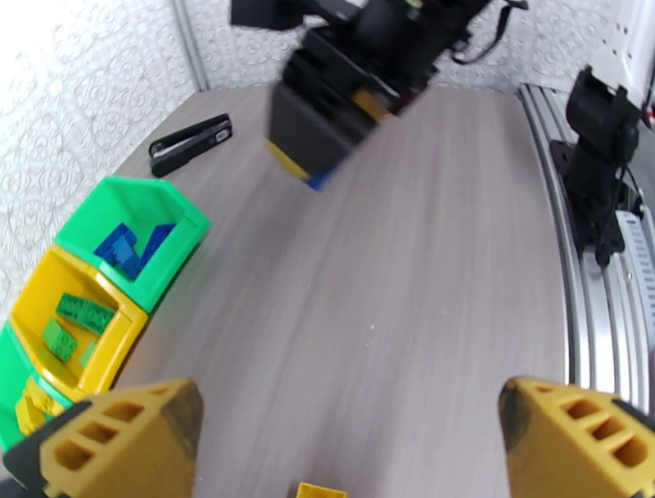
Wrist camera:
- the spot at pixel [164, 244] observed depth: 12 inches
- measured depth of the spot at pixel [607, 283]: 10 inches
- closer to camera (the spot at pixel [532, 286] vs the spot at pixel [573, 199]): the spot at pixel [532, 286]
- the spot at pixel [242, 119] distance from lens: 22 inches
